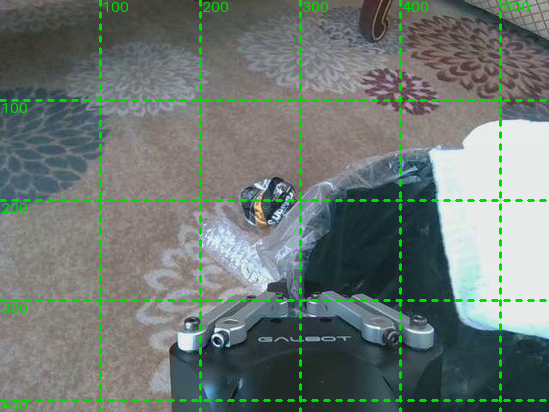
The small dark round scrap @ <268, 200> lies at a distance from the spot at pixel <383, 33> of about 0.823 metres.
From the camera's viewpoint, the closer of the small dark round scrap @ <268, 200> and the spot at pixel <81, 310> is the spot at pixel <81, 310>.
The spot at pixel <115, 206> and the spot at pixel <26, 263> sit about 0.156 metres from each other.
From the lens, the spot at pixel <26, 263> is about 0.517 metres away.
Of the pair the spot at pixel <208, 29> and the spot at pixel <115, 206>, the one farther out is the spot at pixel <208, 29>.
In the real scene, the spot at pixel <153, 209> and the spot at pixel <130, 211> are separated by 0.039 metres, point to point.
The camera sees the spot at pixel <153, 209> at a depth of 0.601 metres.
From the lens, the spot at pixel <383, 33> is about 1.081 metres away.
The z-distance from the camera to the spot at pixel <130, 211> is 0.594 metres.
